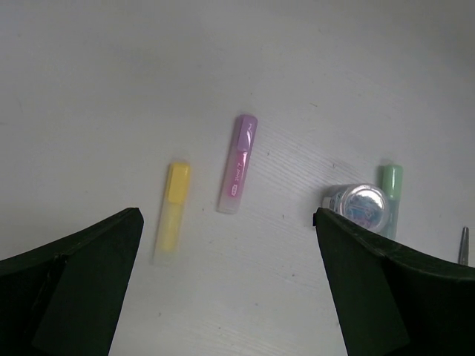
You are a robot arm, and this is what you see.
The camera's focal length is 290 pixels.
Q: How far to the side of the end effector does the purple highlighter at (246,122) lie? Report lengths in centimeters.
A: right 1.5 cm
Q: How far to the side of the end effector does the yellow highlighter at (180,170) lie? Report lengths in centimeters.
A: left 5.9 cm
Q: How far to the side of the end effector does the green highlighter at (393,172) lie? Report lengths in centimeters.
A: right 20.4 cm
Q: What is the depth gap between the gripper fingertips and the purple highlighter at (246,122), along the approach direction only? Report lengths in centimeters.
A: 18.7 cm
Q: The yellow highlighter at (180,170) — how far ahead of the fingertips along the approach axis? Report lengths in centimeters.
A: 13.3 cm
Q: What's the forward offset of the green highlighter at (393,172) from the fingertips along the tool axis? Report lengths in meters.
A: 0.160 m
